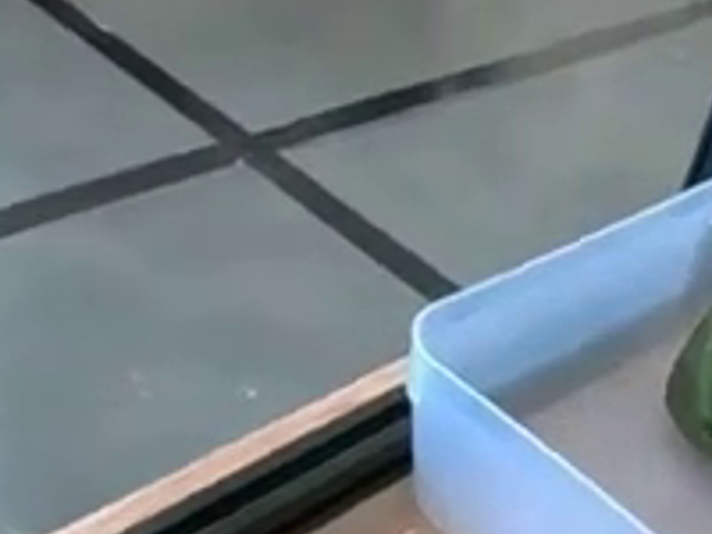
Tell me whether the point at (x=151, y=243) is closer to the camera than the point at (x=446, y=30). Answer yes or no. yes
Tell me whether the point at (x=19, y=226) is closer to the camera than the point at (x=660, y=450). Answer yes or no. no
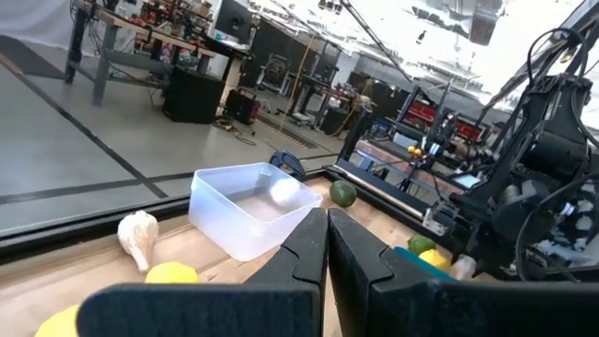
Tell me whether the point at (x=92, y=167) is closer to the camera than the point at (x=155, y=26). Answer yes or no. yes
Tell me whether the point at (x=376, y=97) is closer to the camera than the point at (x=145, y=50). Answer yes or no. no
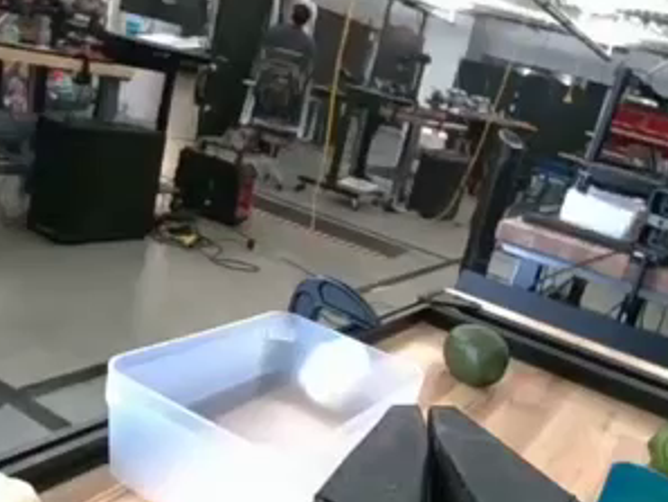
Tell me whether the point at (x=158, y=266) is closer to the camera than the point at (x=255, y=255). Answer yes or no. yes
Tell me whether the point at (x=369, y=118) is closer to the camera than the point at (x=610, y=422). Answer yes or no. no
